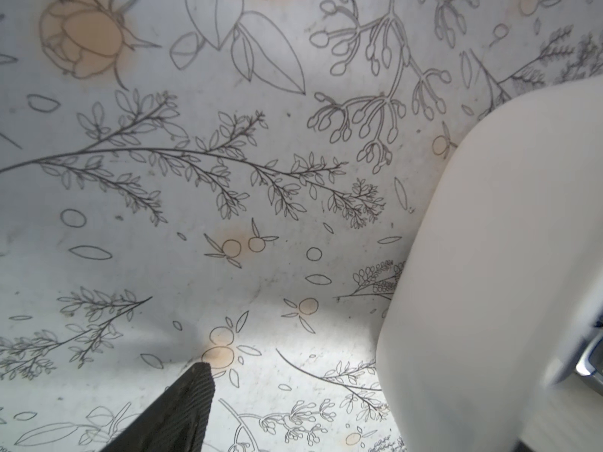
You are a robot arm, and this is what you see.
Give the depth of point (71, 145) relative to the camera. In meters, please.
0.078 m.
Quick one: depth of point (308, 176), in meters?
0.092 m.
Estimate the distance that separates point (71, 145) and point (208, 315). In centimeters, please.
6.8 cm.
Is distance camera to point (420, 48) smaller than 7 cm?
No.
